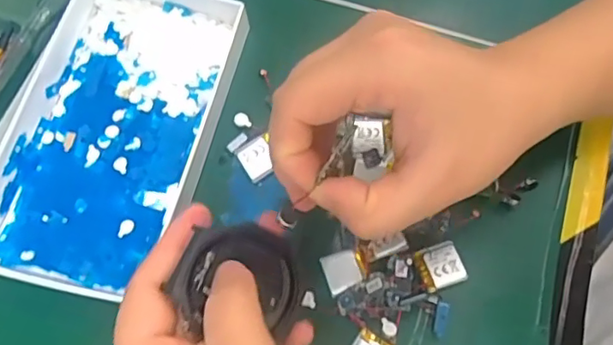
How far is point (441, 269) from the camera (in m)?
0.282
